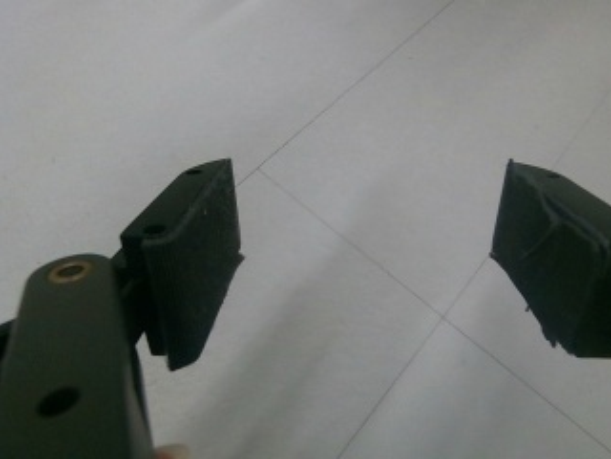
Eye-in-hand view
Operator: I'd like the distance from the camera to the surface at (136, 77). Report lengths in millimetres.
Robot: 195 mm
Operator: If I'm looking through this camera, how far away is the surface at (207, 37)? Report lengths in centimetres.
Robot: 20.6 cm
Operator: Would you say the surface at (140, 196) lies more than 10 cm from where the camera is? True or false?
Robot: true
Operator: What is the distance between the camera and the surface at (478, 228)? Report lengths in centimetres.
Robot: 15.6 cm
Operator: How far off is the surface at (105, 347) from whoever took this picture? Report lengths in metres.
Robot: 0.063 m
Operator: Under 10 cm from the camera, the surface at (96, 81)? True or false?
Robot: false
